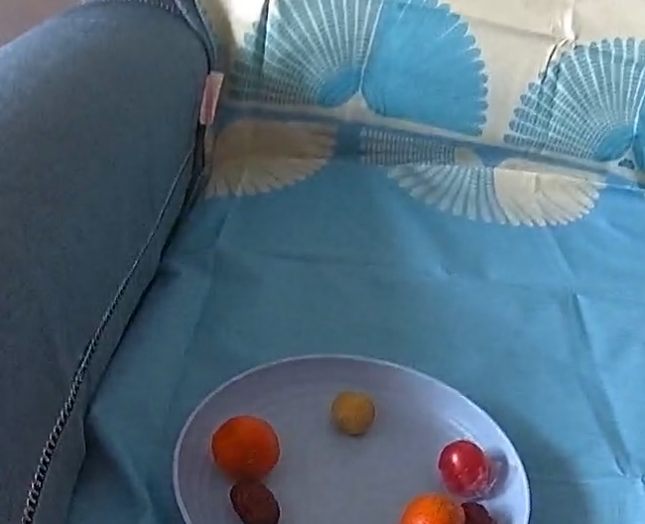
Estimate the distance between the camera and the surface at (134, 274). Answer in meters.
0.527 m

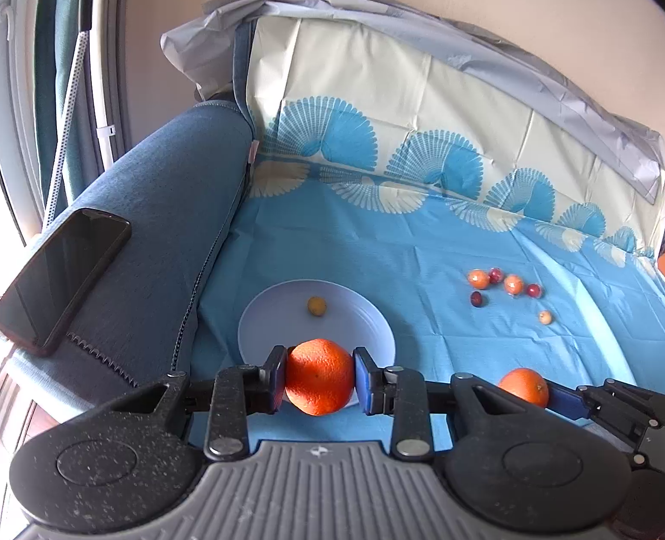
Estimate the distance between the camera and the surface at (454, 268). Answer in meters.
0.587 m

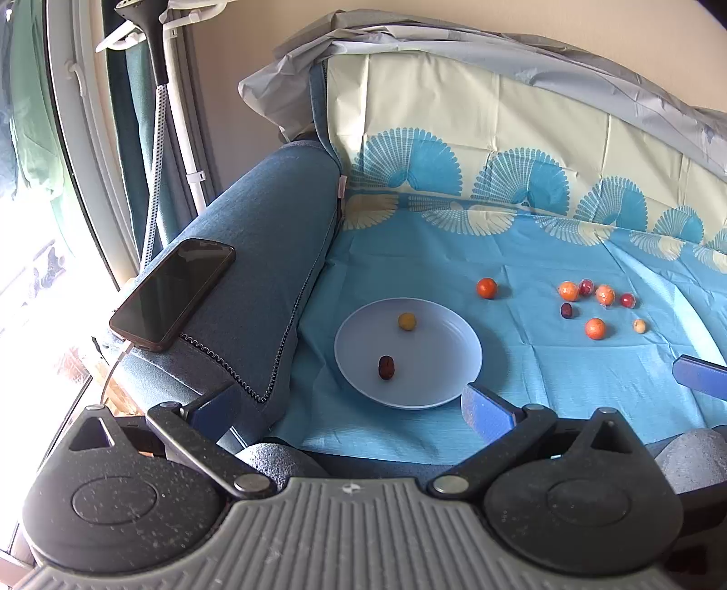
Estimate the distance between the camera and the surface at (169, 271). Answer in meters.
0.331 m

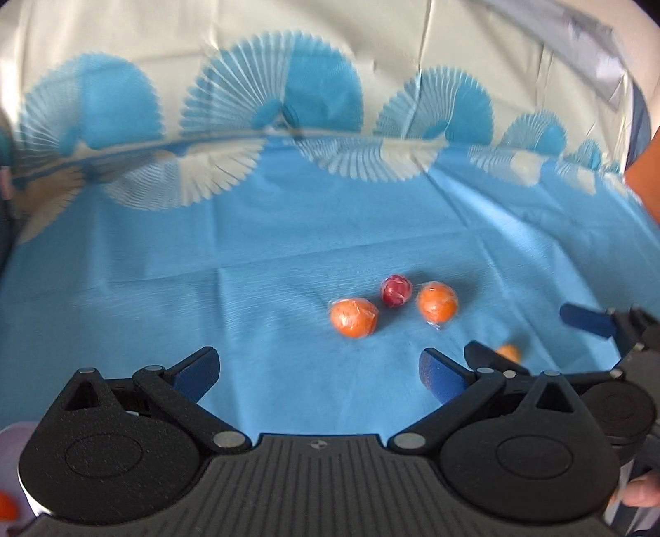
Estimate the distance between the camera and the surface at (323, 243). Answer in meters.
0.331 m

